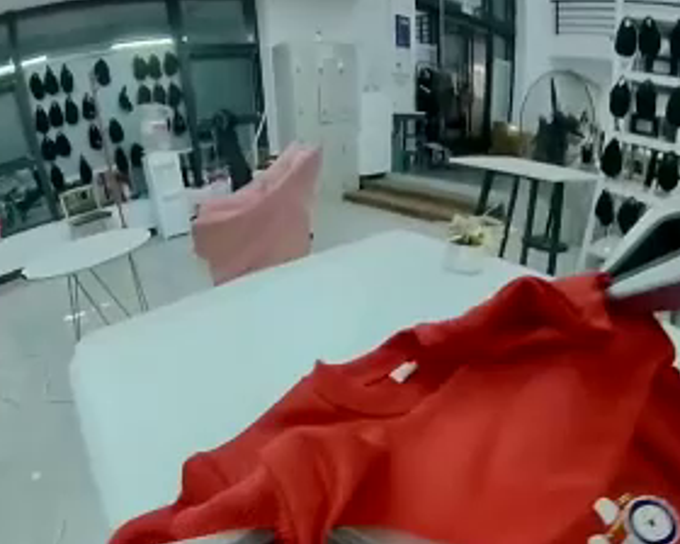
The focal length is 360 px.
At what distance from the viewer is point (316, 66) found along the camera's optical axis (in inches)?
155.29

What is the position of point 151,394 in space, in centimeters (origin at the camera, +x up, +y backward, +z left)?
(-11.2, -30.5, 17.8)

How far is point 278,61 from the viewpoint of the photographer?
3.921 meters

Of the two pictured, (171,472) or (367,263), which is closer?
(171,472)

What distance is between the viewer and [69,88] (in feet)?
9.921

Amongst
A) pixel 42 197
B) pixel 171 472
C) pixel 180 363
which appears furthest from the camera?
pixel 42 197

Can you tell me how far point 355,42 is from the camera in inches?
180.21

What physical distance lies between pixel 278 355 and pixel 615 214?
2.957 metres

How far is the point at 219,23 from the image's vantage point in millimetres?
3810

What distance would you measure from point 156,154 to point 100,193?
2.663 feet

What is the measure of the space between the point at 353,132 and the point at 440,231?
1.847m

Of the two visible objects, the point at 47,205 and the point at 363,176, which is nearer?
the point at 47,205

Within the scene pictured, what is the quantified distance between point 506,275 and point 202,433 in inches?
18.38

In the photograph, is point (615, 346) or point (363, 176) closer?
point (615, 346)

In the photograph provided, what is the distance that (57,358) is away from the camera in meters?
1.644

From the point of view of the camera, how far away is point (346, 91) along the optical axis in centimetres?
425.9

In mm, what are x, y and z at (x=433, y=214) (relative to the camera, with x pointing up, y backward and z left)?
(589, -3730, -941)

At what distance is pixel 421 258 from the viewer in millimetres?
591

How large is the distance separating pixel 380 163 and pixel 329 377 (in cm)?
485.7

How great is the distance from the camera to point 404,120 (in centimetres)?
520.1

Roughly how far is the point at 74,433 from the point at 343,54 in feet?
14.677

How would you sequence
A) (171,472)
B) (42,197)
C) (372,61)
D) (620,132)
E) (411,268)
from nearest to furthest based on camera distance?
(171,472)
(411,268)
(620,132)
(42,197)
(372,61)

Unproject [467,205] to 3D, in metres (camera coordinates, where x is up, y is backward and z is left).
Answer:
(0.693, -3.679, -1.277)
